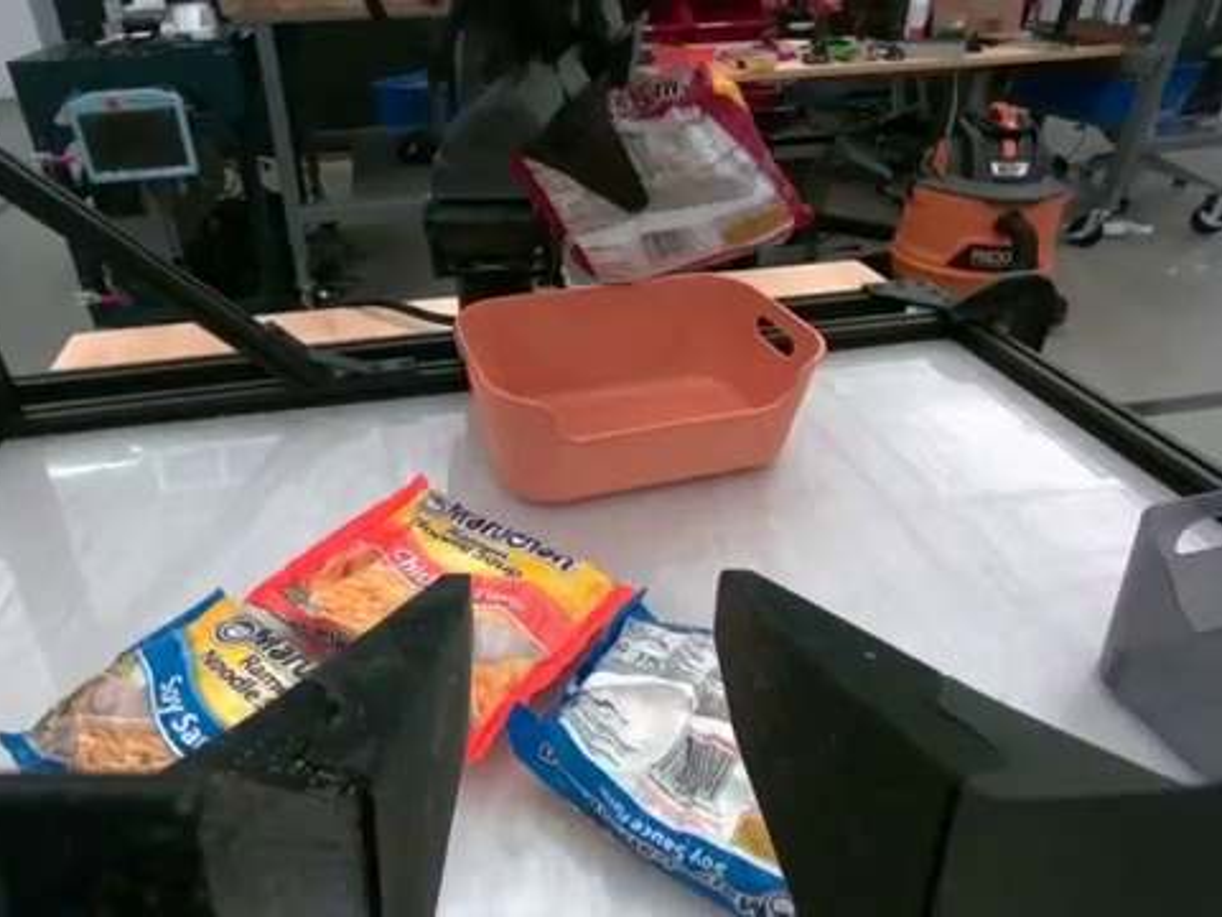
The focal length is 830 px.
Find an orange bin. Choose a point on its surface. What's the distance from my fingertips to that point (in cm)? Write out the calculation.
Where the fingertips would meet: pixel (593, 602), depth ≈ 10.9 cm
Orange bin: pixel (637, 385), depth ≈ 56.6 cm
Forward = object depth - fingertip depth = 56.6 - 10.9 = 45.7 cm
Right of the fingertips ≈ 7.5 cm
Down from the fingertips ≈ -7.0 cm
Total distance = sqrt(forward^2 + right^2 + down^2) = sqrt(45.7^2 + 7.5^2 + (-7.0)^2) = 46.8 cm
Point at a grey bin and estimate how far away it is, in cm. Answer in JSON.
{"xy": [1213, 648], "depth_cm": 30.5}
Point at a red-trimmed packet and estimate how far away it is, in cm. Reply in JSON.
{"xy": [421, 538], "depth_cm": 40.2}
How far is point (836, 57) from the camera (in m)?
2.829
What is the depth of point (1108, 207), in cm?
306.7
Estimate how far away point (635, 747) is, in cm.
30.2
